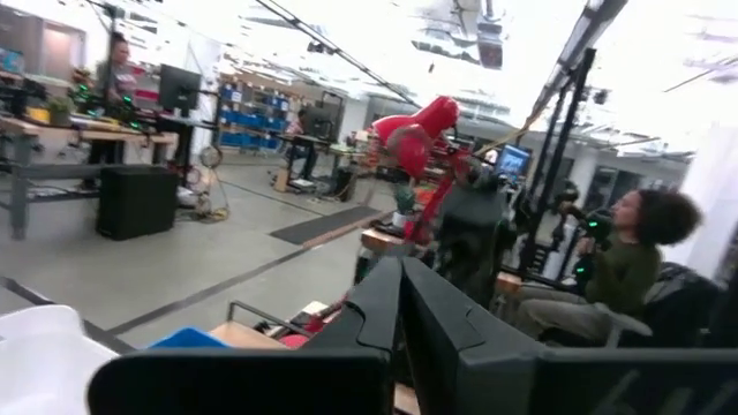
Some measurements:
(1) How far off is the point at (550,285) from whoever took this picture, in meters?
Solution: Looks like 1.830 m.
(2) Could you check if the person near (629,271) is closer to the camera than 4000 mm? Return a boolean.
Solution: true
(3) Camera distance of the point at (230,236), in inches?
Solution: Its depth is about 150.7 in.
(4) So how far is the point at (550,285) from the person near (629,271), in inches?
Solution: It comes to 13.5 in.
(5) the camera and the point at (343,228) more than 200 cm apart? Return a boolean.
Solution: true
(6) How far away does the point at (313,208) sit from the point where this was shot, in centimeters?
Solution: I'd say 545.8 cm.
